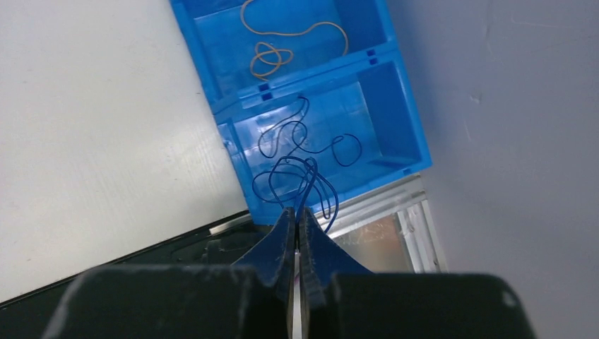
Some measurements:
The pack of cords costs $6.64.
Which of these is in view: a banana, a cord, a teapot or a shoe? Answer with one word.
Cord
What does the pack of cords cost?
The pack of cords costs $6.64.
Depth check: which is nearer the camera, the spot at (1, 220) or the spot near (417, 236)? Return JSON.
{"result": "spot at (1, 220)"}
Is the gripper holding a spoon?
No, it is holding dark blue cord-like strands.
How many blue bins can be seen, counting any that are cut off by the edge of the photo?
There are two blue bins.
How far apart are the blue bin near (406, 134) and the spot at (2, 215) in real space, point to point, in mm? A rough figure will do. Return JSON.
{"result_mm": 543}
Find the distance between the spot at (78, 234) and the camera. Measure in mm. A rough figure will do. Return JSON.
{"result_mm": 419}
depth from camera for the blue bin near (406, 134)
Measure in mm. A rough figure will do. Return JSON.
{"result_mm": 399}
